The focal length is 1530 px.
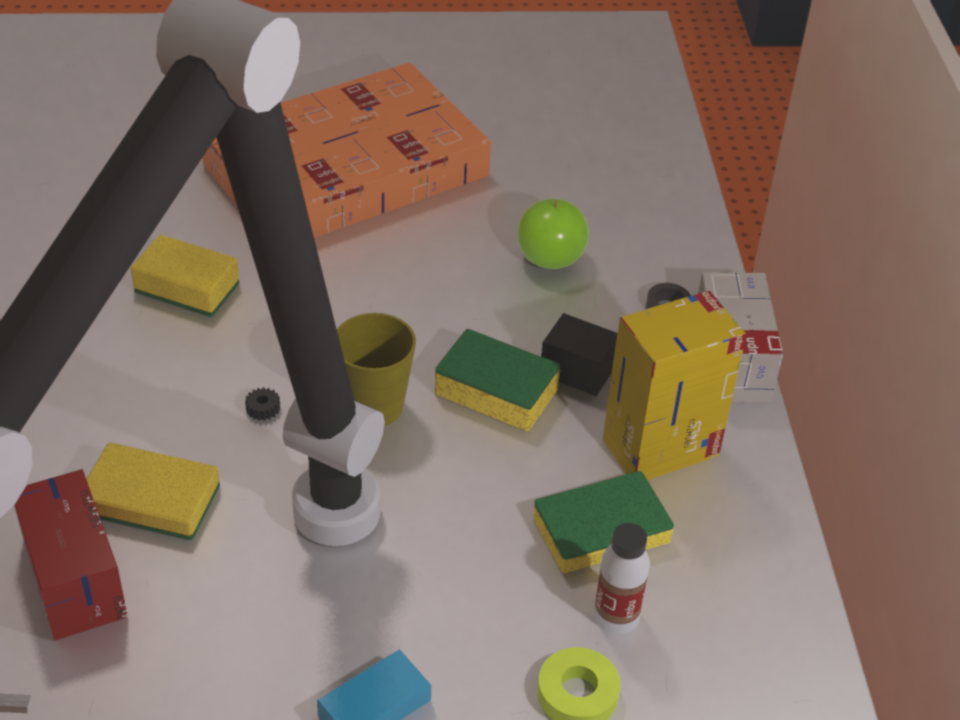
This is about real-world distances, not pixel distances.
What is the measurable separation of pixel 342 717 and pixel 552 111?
93.7 centimetres

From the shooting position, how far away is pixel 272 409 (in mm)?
1547

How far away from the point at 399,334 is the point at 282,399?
0.471 ft

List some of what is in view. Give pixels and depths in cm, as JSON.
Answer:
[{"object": "sponge", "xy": [595, 516], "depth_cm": 144.4}]

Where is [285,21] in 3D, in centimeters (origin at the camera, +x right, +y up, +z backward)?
(-12.5, 21.7, -98.0)

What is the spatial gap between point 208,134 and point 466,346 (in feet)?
2.100

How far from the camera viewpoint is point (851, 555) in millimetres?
2037

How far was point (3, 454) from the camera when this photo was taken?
3.077ft

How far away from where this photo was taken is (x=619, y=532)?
131.9 cm

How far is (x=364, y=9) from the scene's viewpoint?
342.0 cm

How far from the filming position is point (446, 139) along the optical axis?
71.44 inches

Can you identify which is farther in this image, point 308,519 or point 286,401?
point 286,401

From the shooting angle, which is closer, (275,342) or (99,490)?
(99,490)

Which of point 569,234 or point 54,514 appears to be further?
point 569,234

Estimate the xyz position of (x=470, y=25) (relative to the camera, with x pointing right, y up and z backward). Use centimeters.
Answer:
(-1.3, 45.7, -209.0)

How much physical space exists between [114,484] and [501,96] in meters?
0.791

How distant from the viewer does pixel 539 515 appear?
1451 mm

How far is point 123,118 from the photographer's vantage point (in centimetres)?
190.7
